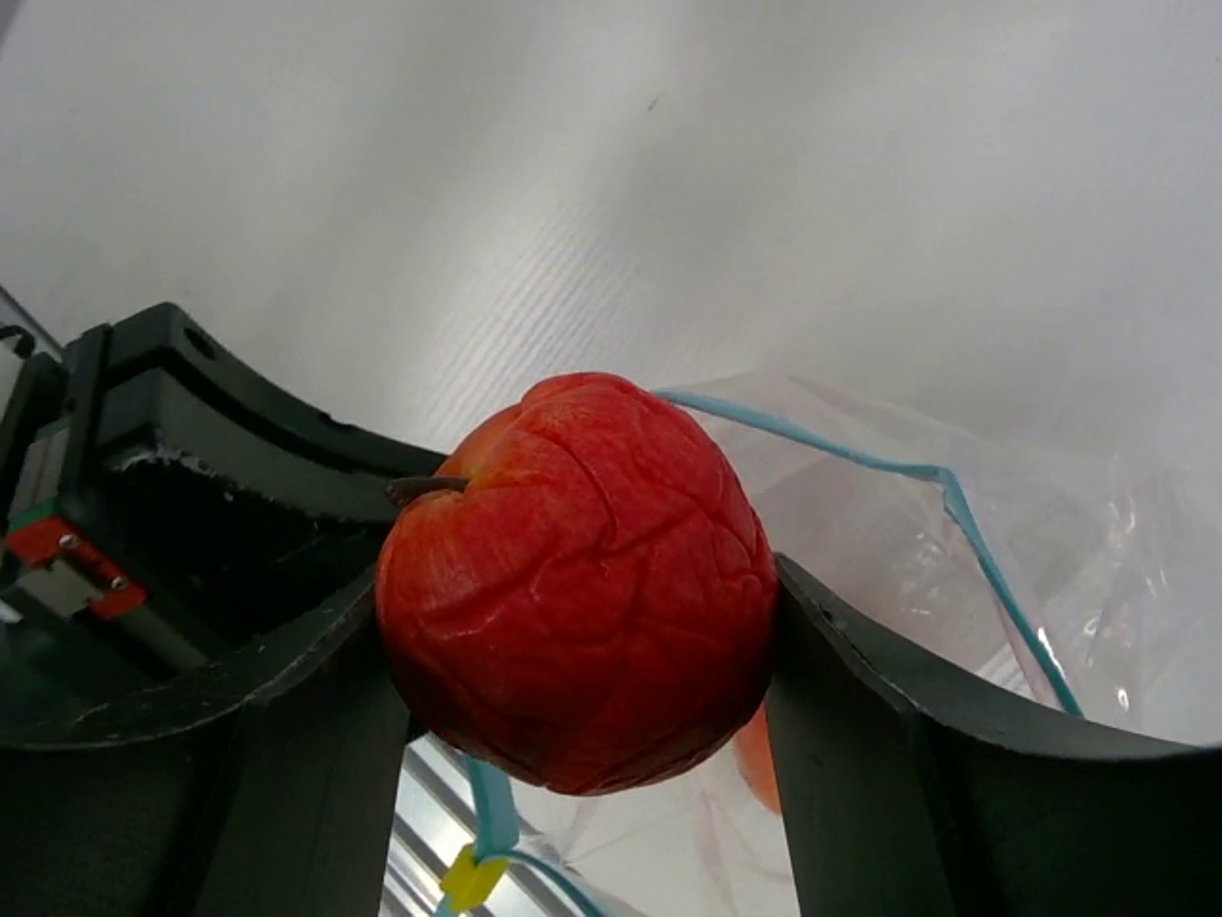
How wide must the gripper open to fit around the fruit at x=579, y=593? 5.8cm.
Estimate the true distance between the bag at x=1058, y=574 and the fruit at x=579, y=593. 22.9cm.
Given the bag at x=1058, y=574 and the fruit at x=579, y=593, return the one farther from the camera. The bag.
